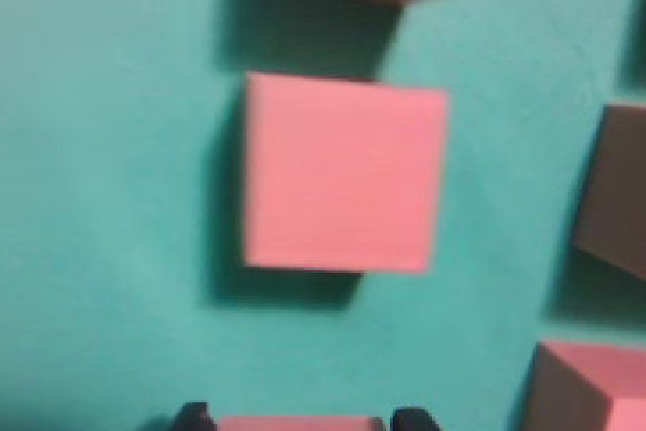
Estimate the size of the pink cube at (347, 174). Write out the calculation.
Physical size ≈ 3.3 cm
Edges: (246, 169), (441, 180)
Size in the image = √((441 − 246)² + (180 − 169)²) = 195 px
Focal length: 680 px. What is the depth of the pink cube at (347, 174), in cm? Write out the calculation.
Distance from the camera = focal length × physical size ÷ size in the image = 680 × 3.3 ÷ 195 = 11.5 cm
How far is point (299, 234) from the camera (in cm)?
11.7
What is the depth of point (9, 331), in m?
0.14
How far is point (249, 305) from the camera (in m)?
0.15
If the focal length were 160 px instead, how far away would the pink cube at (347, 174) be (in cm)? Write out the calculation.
Distance from the camera = focal length × physical size ÷ size in the image = 160 × 3.3 ÷ 195 = 2.7 cm
